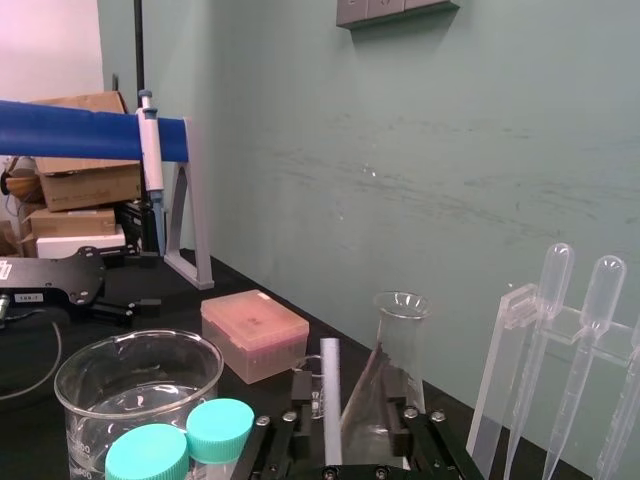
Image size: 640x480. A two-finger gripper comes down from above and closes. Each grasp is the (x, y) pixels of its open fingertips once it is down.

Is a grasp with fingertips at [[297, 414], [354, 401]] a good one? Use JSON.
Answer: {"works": true}

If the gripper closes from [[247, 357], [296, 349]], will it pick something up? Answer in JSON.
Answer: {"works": false, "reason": "misses"}

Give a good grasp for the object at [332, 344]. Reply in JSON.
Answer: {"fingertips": [[295, 406], [358, 410]]}

